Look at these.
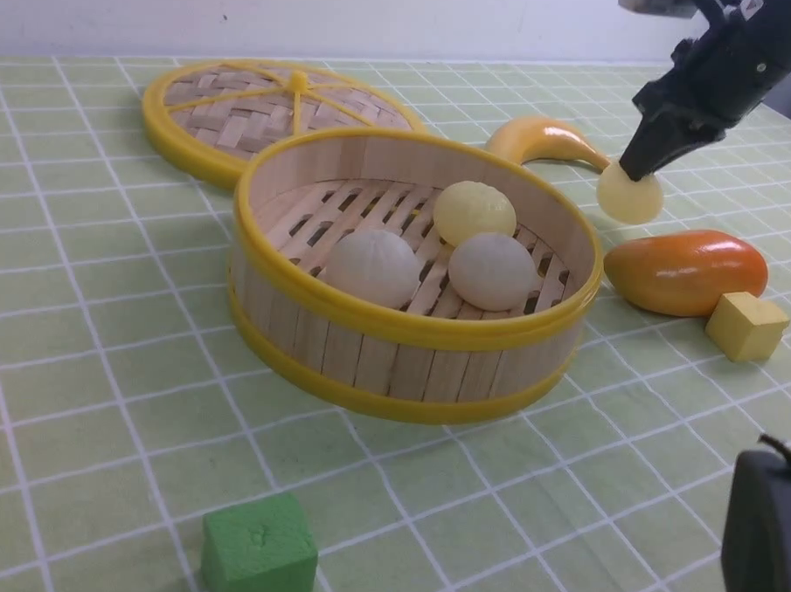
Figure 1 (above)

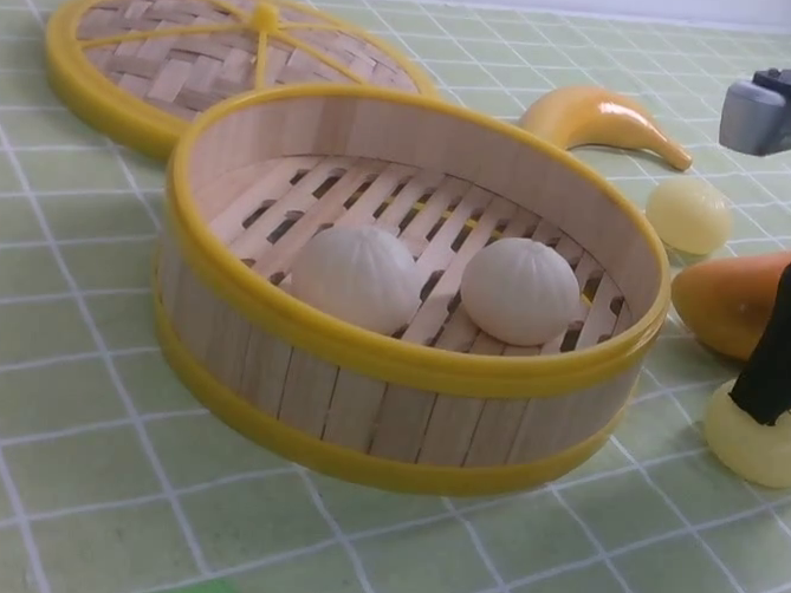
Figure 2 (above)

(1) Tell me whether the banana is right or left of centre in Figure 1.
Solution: right
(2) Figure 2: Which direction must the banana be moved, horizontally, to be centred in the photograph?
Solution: left
